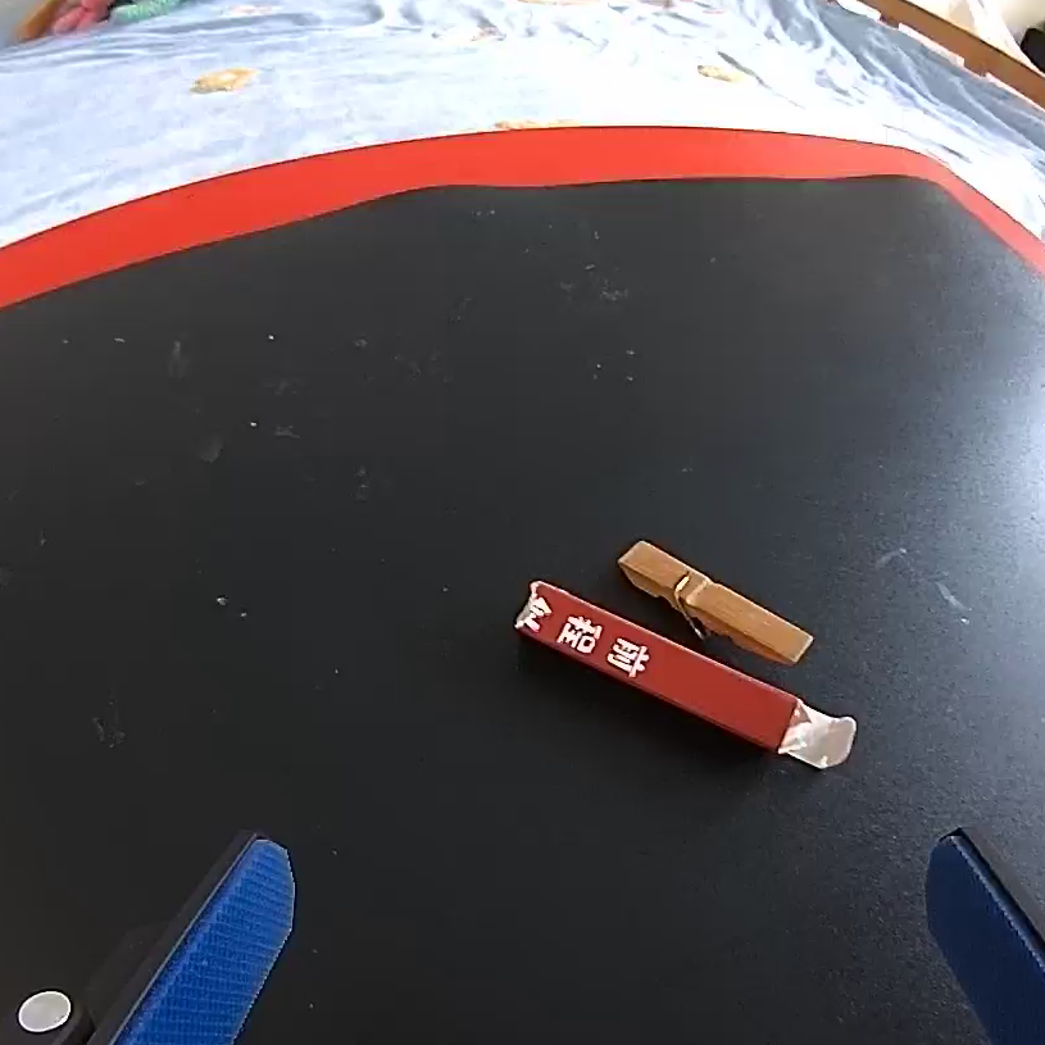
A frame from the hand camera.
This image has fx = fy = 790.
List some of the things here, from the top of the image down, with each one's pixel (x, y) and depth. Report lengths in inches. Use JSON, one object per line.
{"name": "wooden clothespin", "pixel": [708, 604], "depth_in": 8.7}
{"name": "red rectangular box", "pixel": [769, 717], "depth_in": 7.9}

